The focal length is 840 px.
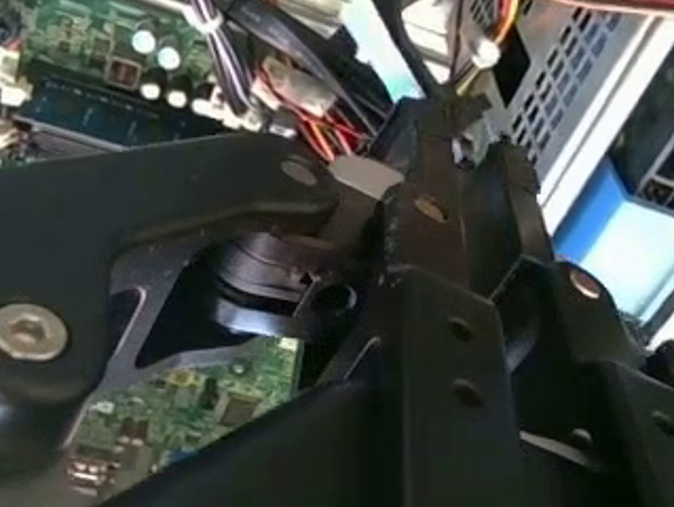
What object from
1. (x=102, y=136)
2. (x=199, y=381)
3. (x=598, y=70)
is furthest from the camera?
(x=199, y=381)

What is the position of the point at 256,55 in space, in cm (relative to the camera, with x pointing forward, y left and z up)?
(24.7, 2.3, 5.8)

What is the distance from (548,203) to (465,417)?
0.108 m

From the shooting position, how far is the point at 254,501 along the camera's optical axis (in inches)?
2.74

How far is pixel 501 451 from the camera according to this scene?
0.250ft

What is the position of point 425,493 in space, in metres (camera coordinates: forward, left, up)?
(0.068, -0.007, -0.019)

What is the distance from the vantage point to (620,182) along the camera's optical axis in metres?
0.167

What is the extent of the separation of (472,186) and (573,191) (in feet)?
0.115

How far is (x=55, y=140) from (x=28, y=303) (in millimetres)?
231

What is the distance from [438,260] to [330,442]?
37 mm

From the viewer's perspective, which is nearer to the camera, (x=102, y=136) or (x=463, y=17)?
(x=463, y=17)

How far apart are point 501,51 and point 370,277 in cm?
14.0

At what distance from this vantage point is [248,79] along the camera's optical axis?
24.5 centimetres

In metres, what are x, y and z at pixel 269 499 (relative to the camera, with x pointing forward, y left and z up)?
(0.070, 0.005, -0.020)

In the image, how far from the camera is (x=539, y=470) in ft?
0.288

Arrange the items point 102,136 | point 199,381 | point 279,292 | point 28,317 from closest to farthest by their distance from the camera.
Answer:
point 28,317, point 279,292, point 102,136, point 199,381

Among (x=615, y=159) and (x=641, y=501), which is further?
(x=615, y=159)

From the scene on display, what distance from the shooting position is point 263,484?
7.2 cm

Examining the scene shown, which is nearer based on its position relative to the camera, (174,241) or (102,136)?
(174,241)

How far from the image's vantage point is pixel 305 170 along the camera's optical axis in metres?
0.115

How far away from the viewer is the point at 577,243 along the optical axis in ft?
0.576

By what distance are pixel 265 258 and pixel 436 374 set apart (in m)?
0.033

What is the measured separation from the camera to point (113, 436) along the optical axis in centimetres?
41.3
